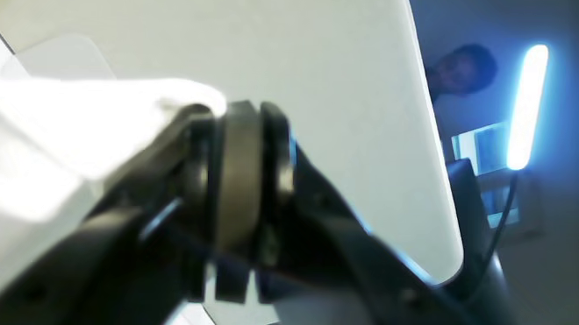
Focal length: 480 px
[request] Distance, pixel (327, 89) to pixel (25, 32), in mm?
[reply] 360
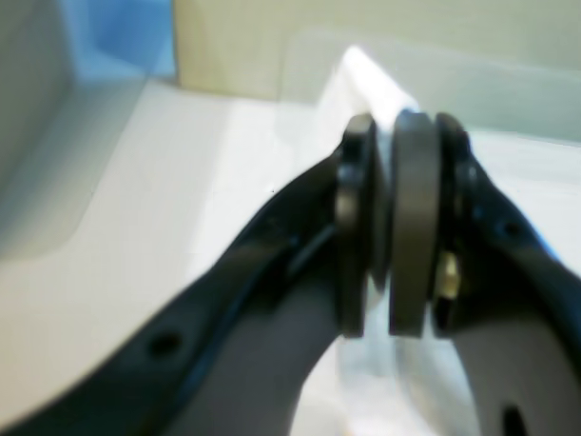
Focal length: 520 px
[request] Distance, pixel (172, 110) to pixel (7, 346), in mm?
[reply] 255
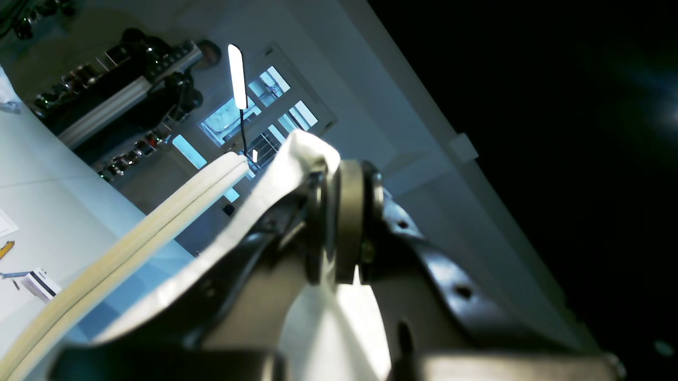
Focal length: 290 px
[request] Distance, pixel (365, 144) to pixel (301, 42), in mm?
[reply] 1173
